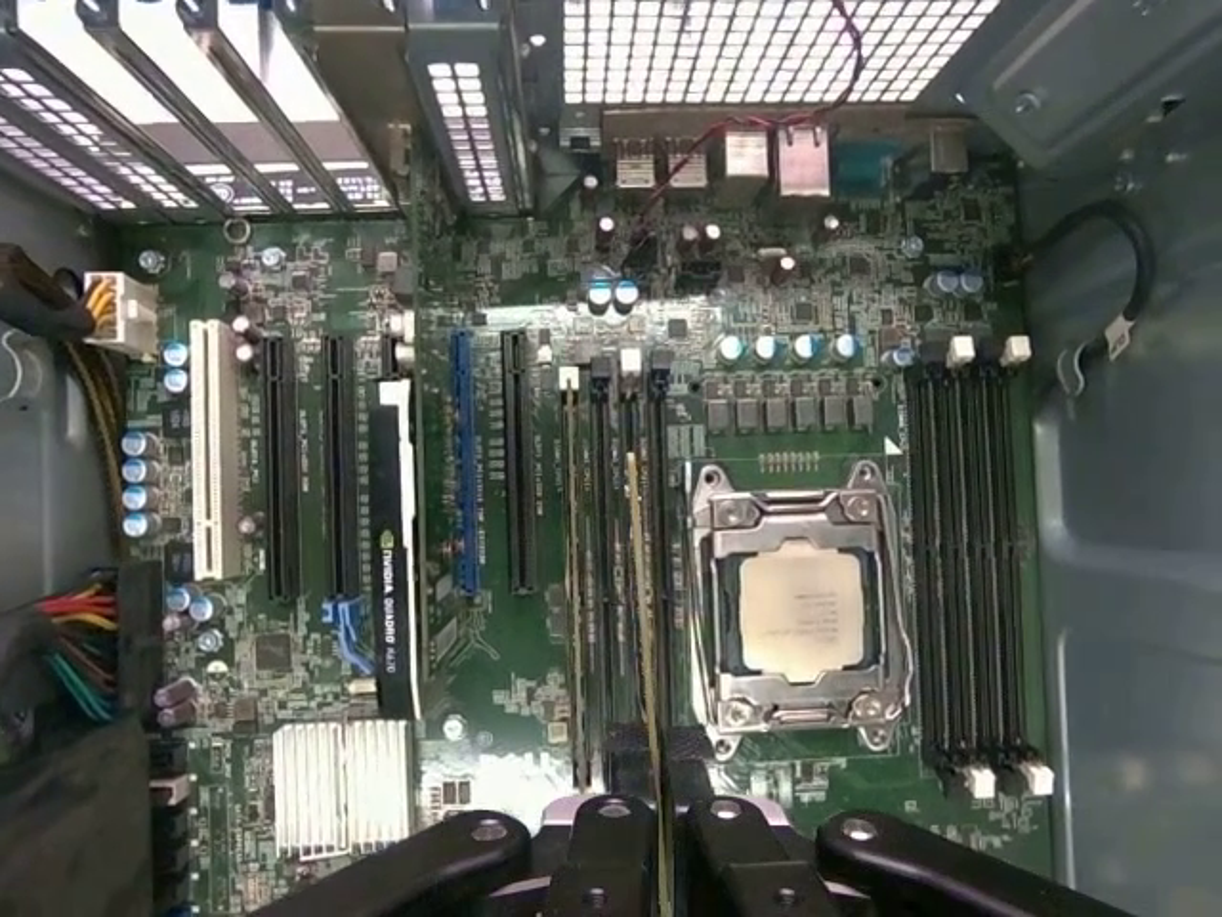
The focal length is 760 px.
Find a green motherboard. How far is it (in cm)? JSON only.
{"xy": [548, 396], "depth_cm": 26.6}
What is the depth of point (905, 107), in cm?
24.1
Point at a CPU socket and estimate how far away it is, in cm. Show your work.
Location: (799, 644)
Endpoints: (797, 491), (802, 728)
Size in the image = sqrt((802 - 797)**2 + (728 - 491)**2) = 237 px
True size ~ 8.2 cm
Depth = focal length * true size / size in the image = 760 * 8.2 / 237 = 26.3 cm
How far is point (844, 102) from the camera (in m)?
0.23
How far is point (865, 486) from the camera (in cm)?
27.0
